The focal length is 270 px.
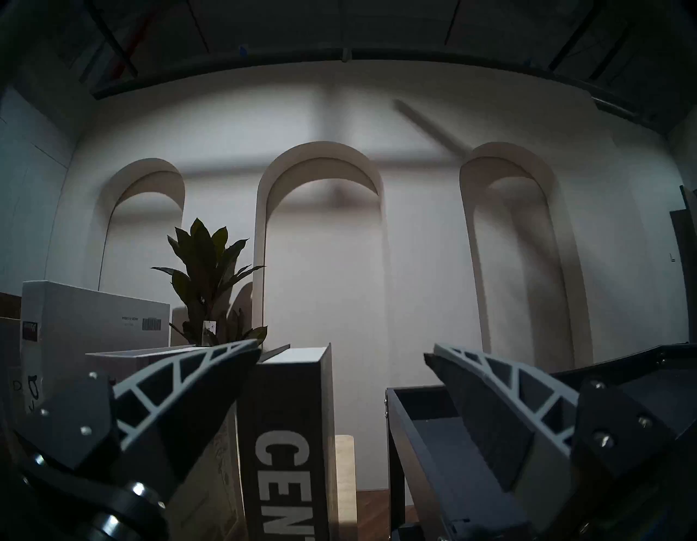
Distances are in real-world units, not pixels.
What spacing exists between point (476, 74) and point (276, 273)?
2.194 meters

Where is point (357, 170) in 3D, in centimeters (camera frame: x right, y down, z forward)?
(8.7, -72.8, 187.8)

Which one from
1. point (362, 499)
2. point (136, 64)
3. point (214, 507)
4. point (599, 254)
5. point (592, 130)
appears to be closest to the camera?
point (214, 507)

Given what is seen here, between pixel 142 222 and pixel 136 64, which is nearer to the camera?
pixel 142 222

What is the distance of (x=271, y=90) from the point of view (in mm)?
1817

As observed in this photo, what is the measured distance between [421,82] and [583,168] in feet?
4.553

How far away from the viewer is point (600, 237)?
1.556m

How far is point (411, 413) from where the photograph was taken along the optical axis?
0.433 metres

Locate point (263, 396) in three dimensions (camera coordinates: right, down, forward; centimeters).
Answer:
(-4.3, 6.7, 13.7)

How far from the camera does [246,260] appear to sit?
60.53 inches

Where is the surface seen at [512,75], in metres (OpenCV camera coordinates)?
(1.413, -1.655, 1.878)

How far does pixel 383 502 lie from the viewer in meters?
1.304

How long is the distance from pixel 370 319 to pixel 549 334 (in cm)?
121.7

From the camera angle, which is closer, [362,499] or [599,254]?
[362,499]

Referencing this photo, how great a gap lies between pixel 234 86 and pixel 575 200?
264.1cm

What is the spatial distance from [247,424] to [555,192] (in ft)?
7.594

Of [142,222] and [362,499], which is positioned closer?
[362,499]

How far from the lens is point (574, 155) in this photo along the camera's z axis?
170.4cm

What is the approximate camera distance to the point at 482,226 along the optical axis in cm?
178.6

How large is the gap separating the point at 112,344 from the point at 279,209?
1693 mm

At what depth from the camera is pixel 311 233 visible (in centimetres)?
177.8

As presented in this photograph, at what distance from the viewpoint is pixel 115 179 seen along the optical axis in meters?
1.708

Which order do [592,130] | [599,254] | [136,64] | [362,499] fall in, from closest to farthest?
[362,499], [599,254], [592,130], [136,64]
